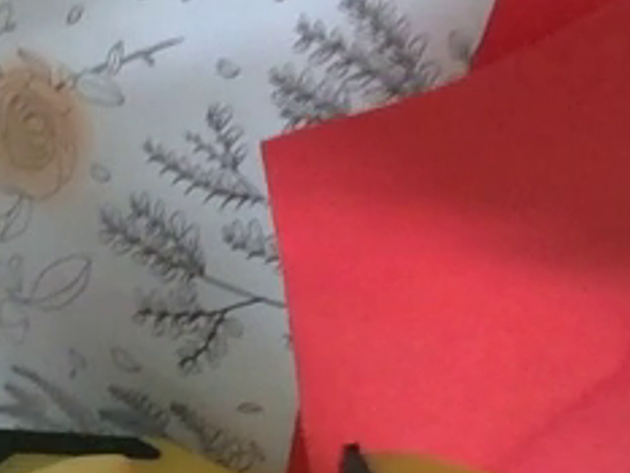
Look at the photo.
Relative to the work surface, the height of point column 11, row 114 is 0.0 centimetres.
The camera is 14.0 centimetres above the work surface.
